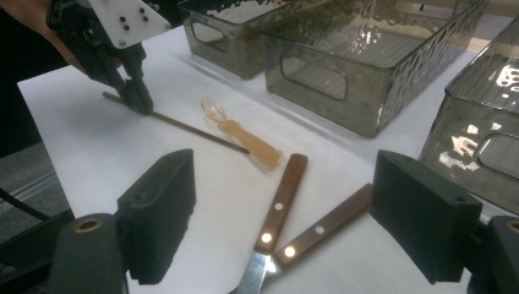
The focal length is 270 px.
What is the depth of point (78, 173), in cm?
26.9
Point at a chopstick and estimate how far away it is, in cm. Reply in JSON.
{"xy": [107, 94], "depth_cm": 37.1}
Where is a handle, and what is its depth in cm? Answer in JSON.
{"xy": [296, 165], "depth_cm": 23.5}
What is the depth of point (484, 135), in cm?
17.7
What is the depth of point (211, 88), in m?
0.36
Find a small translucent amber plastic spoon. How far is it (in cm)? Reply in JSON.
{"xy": [266, 153], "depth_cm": 25.6}
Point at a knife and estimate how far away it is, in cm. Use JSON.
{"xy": [355, 205], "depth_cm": 20.0}
